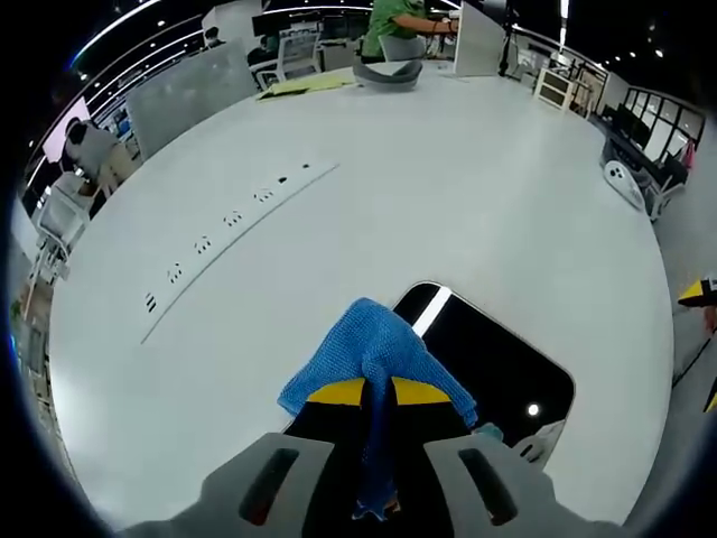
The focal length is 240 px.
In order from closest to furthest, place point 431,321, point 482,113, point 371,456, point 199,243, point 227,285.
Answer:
point 371,456 < point 431,321 < point 227,285 < point 199,243 < point 482,113

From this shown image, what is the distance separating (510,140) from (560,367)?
38.0 cm

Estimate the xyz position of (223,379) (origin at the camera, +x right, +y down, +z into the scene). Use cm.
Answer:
(-10.8, 7.6, 13.6)

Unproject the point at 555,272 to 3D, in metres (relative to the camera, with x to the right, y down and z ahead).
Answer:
(0.177, -0.002, 0.178)

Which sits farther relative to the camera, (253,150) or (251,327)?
(253,150)

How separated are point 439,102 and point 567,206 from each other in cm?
35.4

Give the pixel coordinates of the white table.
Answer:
[448,202]

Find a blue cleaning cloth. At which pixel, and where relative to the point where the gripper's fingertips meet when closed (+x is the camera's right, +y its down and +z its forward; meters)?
(375, 348), offset (0.005, -0.014, -0.011)

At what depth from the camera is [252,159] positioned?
0.280 metres

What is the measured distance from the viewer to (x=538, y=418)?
113mm

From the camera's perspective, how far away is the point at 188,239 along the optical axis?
20.6 centimetres

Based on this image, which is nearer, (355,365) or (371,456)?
(371,456)

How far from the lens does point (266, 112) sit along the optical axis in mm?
400

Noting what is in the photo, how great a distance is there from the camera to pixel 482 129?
333 millimetres

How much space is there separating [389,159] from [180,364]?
1.001 ft

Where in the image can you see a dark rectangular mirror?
(499,364)

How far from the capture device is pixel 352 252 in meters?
0.191

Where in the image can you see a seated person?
(392, 22)

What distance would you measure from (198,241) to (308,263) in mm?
139

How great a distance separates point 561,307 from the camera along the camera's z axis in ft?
0.525

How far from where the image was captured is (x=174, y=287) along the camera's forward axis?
0.574ft
